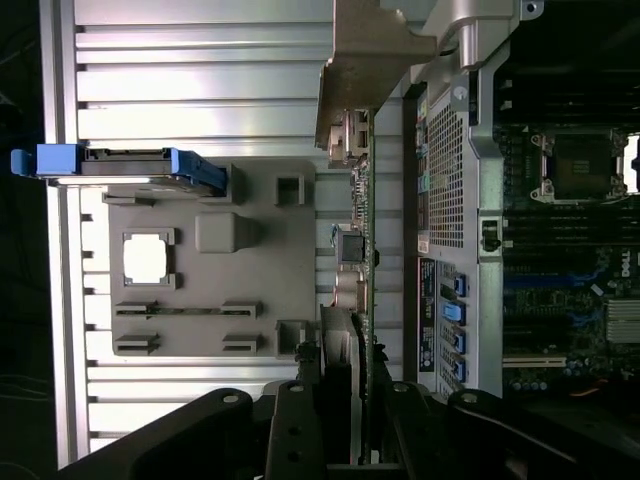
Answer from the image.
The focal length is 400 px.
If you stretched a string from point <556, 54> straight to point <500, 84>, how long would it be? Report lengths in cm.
5.0 centimeters.
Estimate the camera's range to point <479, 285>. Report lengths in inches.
9.9 inches.
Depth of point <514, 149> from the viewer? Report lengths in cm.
39.1 centimeters.
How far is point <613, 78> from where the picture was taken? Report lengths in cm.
38.9 centimeters.
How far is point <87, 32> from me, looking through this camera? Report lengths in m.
0.418 meters.
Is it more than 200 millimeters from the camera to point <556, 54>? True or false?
True.
